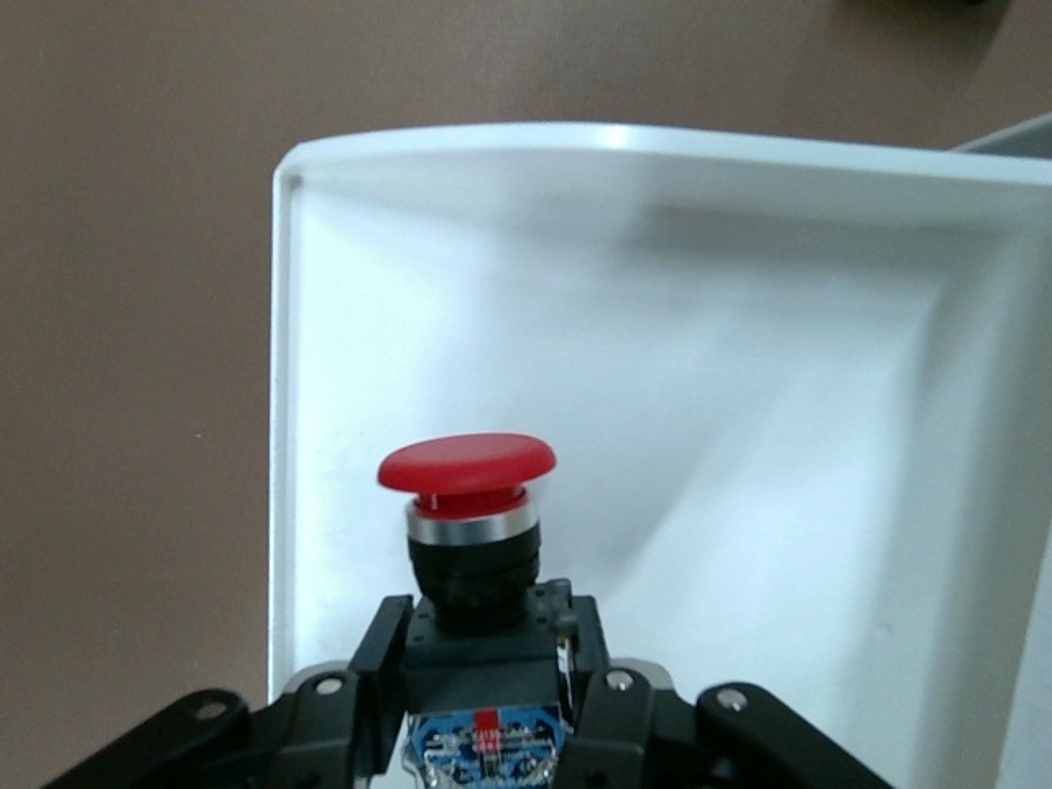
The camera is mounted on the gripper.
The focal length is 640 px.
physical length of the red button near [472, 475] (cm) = 3.8
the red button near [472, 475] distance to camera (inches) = 5.4
